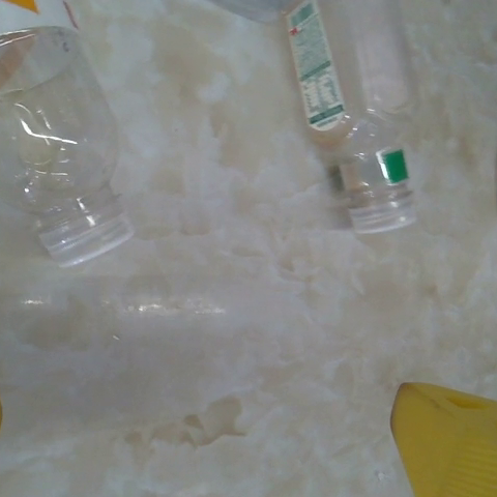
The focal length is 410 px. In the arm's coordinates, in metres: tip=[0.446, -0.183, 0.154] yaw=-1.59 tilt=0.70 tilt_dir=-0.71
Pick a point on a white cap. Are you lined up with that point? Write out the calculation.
White cap: at (87, 239)
Going straight down, the gripper lands at: (73, 331)
Offset right in the image ≈ 0.001 m
Offset up in the image ≈ 0.046 m
Image right, in the arm's axes = (cos(yaw), sin(yaw)) = (cos(-1.59), sin(-1.59)) = (-0.019, -1.000)
Image up, in the arm's axes = (-sin(yaw), cos(yaw)) = (1.000, -0.019)
Move = offset right × image right + offset up × image up = 0.001 × (-0.019, -1.000) + 0.046 × (1.000, -0.019) = (0.046, -0.002) m
Target = tip + move = (0.446, -0.183) + (0.046, -0.002) = (0.492, -0.185) m
Distance to move = √(0.046² + (-0.002)²) = 0.046 m
Lined up (within 0.02 m)? 0.046 ≥ 0.02, so no
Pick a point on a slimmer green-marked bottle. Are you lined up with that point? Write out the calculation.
Slimmer green-marked bottle: at (367, 155)
Going straight down, the gripper lands at: (73, 331)
Offset right in the image ≈ 0.169 m
Offset up in the image ≈ 0.105 m
Image right, in the arm's axes = (cos(yaw), sin(yaw)) = (cos(-1.59), sin(-1.59)) = (-0.019, -1.000)
Image up, in the arm's axes = (-sin(yaw), cos(yaw)) = (1.000, -0.019)
Move = offset right × image right + offset up × image up = 0.169 × (-0.019, -1.000) + 0.105 × (1.000, -0.019) = (0.102, -0.171) m
Target = tip + move = (0.446, -0.183) + (0.102, -0.171) = (0.548, -0.354) m
Distance to move = √(0.102² + (-0.171)²) = 0.199 m
Lined up (within 0.02 m)? 0.199 ≥ 0.02, so no
